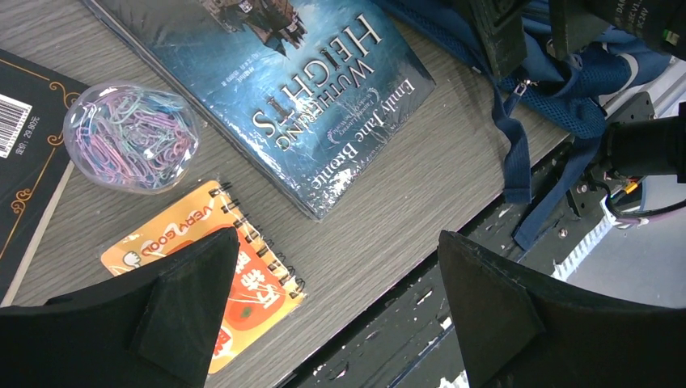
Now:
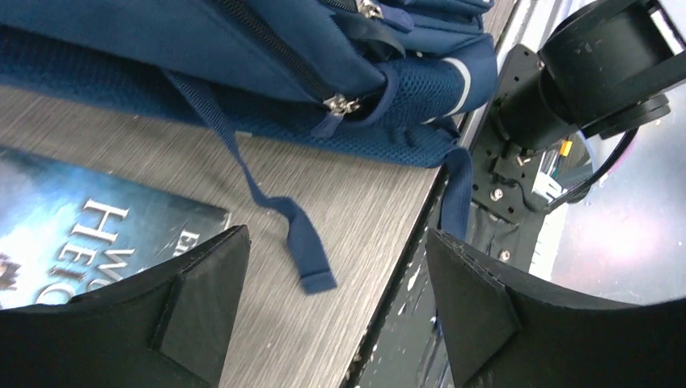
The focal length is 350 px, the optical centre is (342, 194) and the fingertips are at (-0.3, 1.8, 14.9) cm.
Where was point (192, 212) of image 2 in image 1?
[416, 69]
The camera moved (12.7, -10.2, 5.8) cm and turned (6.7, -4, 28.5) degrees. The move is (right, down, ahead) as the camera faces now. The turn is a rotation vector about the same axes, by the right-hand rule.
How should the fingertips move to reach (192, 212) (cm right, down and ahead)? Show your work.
Same point in image 1: (416, 69)
Lens distortion: small
Corrected for the turn = (416, 69) rotated by (-6.7, 4, -28.5) degrees = (380, 86)
Parallax in x = 380 - 192 = 188 px
Pixels from centre = 380 - 342 = 38 px
Depth = (focal length * move right - pixels from centre * move ahead) / parallax = (350 * 12.7 - 38 * 5.8) / 188 = (4445 - 220.4) / 188 = 4224.6 / 188 = 22.5 cm
Right of the camera = (x - centre x) * depth / focal length = (192 - 342) * 22.5 / 350 = -9.6 cm
Down from the camera = (y - centre y) * depth / focal length = (212 - 194) * 22.5 / 350 = 1.2 cm
From the fingertips = (right, down, depth) - fingertips = (-9.6, 1.2, 22.5) - (-0.3, 1.8, 14.9) = (-9.3, -0.6, 7.6) cm
Between the fingers? no
